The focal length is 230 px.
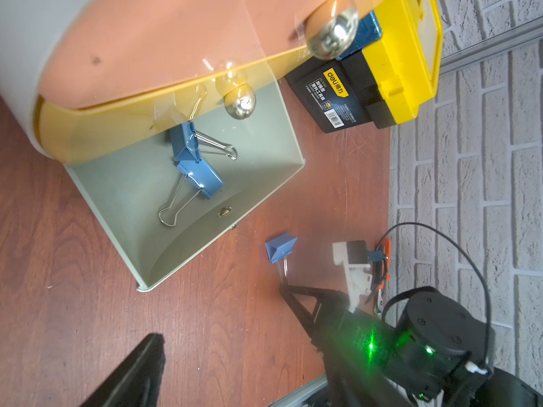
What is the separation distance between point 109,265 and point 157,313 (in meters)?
0.075

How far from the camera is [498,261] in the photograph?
59.0 centimetres

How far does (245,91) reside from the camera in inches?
6.24

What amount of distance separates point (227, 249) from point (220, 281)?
4.2 centimetres

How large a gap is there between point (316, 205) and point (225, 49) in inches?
15.69

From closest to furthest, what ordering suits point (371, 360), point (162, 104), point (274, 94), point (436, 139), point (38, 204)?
point (162, 104) → point (38, 204) → point (274, 94) → point (371, 360) → point (436, 139)

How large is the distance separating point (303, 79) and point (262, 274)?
310 millimetres

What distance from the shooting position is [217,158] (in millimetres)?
279

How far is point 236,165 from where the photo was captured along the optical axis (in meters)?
0.294

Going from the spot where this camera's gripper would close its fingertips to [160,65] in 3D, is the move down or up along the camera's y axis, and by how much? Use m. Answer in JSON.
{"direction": "up", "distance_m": 0.095}

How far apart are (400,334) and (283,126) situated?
259 mm

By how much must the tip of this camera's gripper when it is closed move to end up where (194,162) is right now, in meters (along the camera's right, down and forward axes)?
(-0.075, -0.094, 0.151)

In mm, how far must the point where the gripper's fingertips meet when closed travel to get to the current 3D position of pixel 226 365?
272

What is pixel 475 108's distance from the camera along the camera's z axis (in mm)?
656

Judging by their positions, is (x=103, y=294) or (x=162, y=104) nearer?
(x=162, y=104)

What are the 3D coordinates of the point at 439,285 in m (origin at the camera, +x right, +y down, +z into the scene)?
(0.442, 0.205, 0.661)

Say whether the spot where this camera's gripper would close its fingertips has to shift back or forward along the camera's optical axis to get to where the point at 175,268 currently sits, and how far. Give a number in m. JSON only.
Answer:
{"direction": "forward", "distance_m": 0.074}

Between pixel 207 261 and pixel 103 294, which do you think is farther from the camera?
pixel 207 261

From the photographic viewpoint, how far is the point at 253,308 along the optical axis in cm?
34.5

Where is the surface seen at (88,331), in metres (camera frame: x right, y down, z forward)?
(-0.177, 0.115, 0.198)

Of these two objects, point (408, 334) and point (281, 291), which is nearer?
point (408, 334)

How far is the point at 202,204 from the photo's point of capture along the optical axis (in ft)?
0.870

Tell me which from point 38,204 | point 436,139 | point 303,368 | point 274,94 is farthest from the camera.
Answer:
point 436,139

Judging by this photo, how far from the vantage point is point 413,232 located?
0.715 meters

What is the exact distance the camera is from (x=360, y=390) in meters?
0.070

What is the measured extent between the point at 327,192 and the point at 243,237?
0.238 m

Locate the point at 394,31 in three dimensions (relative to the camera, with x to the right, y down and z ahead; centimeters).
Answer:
(14.4, -19.4, 29.7)
